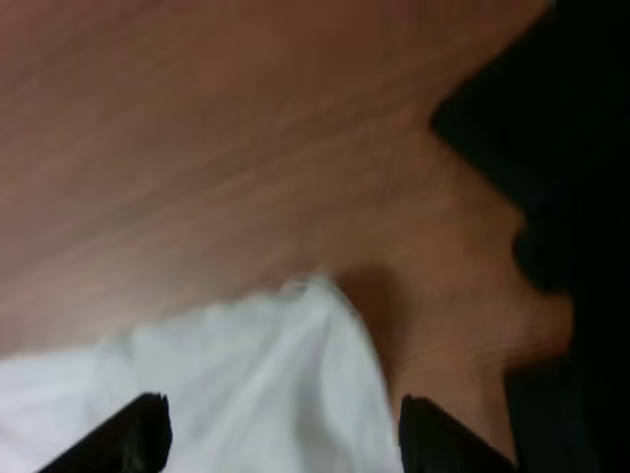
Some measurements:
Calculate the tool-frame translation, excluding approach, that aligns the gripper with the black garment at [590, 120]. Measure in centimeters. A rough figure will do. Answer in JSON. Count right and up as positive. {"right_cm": 12, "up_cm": 4}
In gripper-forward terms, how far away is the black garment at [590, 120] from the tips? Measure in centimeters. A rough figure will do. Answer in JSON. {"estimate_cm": 11}
